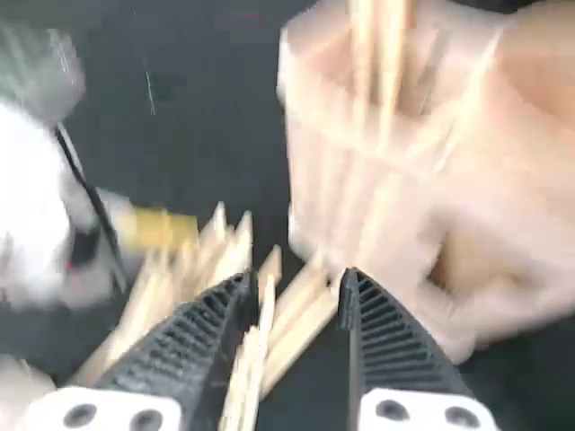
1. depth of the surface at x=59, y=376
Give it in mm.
approx. 272 millimetres
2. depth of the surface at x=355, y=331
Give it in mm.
approx. 98 millimetres
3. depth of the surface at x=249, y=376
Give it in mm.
approx. 259 millimetres
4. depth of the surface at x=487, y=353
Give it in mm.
approx. 252 millimetres
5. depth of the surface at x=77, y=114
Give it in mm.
approx. 351 millimetres
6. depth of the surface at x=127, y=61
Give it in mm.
approx. 370 millimetres
